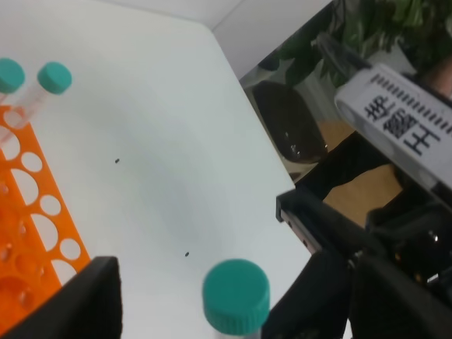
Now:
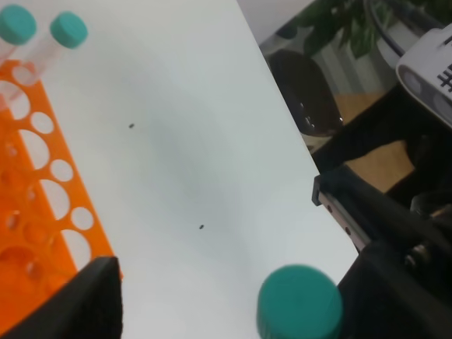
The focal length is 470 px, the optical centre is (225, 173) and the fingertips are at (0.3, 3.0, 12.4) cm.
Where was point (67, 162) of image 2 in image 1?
[55, 198]
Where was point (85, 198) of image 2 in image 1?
[72, 230]
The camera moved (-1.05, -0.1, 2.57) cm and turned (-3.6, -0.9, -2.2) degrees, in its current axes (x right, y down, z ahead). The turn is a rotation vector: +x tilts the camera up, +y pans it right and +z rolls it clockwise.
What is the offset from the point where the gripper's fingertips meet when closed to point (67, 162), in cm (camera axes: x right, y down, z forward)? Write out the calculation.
Same point in image 1: (55, 198)
Lens distortion: small
Corrected for the turn = (55, 198) rotated by (3.6, 0.9, 2.2) degrees = (63, 162)
Shift in x = 63 − 67 = -4 px, too small to triangulate
Estimated depth ≈ 35.5 cm
Right of the camera = (x − centre x) × depth / focal length = (67 − 225) × 35.5 / 470 = -11.9 cm
Down from the camera = (y − centre y) × depth / focal length = (162 − 173) × 35.5 / 470 = -0.8 cm
Offset = (right, down, depth) − fingertips = (-11.9, -0.8, 35.5) − (0.3, 3.0, 12.4) = (-12.2, -3.8, 23.1) cm
Between the fingers? no
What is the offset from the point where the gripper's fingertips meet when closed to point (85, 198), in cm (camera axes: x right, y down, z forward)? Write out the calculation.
Same point in image 1: (72, 230)
Lens distortion: small
Corrected for the turn = (72, 230) rotated by (3.6, 0.9, 2.2) degrees = (79, 194)
Shift in x = 79 − 85 = -6 px, too small to triangulate
Estimated depth ≈ 35.1 cm
Right of the camera = (x − centre x) × depth / focal length = (85 − 225) × 35.1 / 470 = -10.5 cm
Down from the camera = (y − centre y) × depth / focal length = (198 − 173) × 35.1 / 470 = 1.9 cm
Offset = (right, down, depth) − fingertips = (-10.5, 1.9, 35.1) − (0.3, 3.0, 12.4) = (-10.8, -1.1, 22.7) cm
Between the fingers? no
